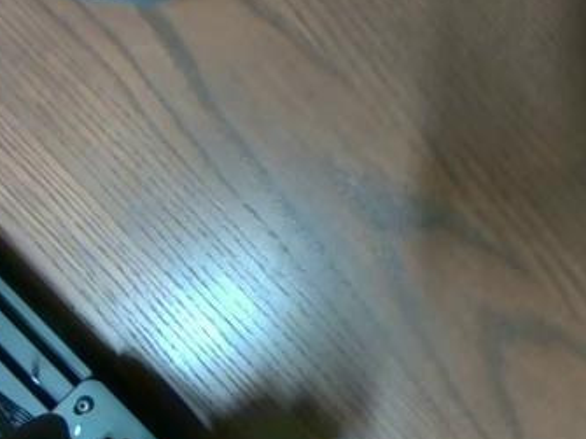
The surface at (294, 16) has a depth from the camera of 12.3 inches.
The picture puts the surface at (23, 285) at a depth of 13.3 inches.
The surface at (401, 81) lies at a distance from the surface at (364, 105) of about 0.9 inches.
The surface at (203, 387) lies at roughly 12.8 inches from the camera.
